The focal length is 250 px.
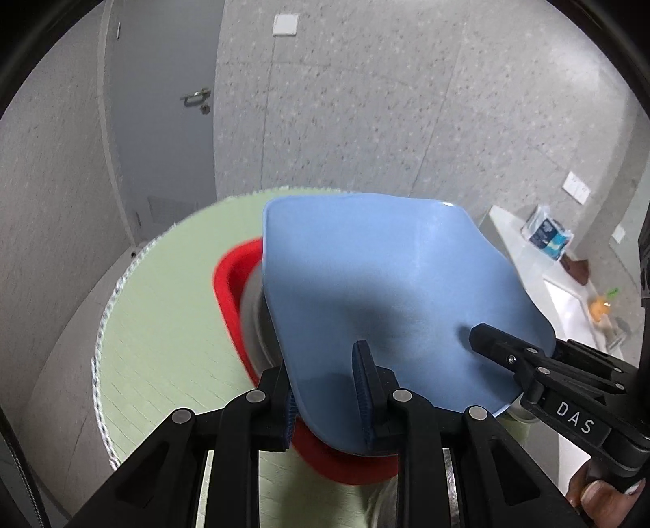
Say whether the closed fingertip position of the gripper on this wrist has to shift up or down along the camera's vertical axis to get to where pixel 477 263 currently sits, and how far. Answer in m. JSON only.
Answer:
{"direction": "up", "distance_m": 0.053}

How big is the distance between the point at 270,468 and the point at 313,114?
2.918ft

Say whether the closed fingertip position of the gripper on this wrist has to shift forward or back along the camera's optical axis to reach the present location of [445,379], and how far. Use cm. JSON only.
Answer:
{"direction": "forward", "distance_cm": 4.1}

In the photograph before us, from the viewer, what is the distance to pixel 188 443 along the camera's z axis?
0.053 metres

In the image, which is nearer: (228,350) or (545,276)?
(228,350)

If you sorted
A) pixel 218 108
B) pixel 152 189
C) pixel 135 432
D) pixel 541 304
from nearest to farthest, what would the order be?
pixel 135 432 → pixel 541 304 → pixel 218 108 → pixel 152 189

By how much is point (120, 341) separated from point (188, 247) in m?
0.180

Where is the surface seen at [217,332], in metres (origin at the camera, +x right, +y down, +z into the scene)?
(-0.126, 0.058, 0.284)

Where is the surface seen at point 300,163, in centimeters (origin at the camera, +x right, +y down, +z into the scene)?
(-9.0, -42.9, 86.2)

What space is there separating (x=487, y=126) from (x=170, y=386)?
3.242 feet

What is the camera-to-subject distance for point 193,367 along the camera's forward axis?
24.9 centimetres

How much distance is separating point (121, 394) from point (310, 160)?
867 millimetres

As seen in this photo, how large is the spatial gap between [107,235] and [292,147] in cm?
134.0

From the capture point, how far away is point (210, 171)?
0.976 metres

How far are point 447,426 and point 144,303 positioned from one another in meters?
0.351

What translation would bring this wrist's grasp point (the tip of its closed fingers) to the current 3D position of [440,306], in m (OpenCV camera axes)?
(0.099, -0.015, 0.078)

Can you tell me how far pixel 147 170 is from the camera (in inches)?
39.78

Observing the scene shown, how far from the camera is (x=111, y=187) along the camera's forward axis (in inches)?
42.78

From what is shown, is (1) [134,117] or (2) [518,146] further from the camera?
(1) [134,117]

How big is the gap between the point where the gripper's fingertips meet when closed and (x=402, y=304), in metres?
0.107

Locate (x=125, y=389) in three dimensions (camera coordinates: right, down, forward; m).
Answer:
(-0.223, 0.119, 0.209)

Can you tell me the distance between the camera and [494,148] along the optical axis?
64.5 cm

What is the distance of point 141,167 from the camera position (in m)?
0.998

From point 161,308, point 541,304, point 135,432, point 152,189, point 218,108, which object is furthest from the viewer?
point 152,189

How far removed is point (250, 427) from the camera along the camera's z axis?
2.49 inches

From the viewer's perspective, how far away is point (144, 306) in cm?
27.9

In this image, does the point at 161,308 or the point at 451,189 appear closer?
the point at 161,308
